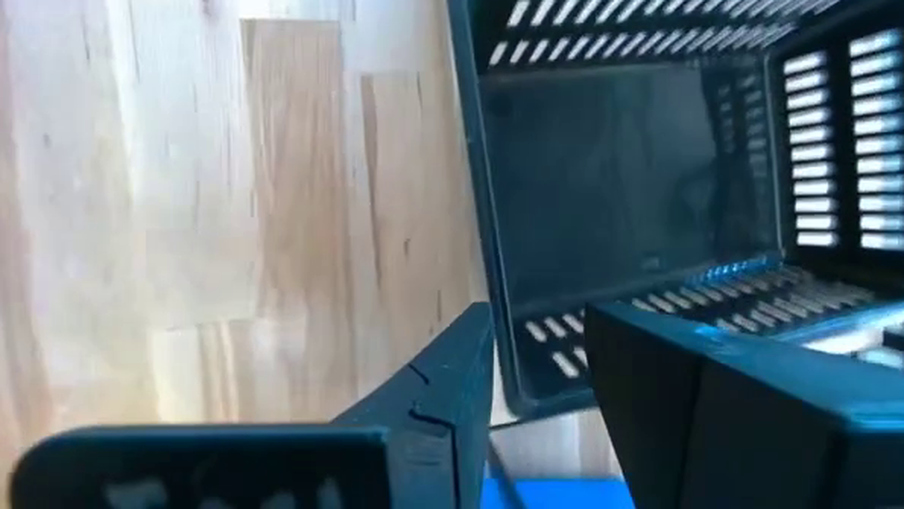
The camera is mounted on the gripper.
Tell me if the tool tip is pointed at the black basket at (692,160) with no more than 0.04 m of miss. no
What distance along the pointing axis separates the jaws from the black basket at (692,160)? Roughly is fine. 15 cm
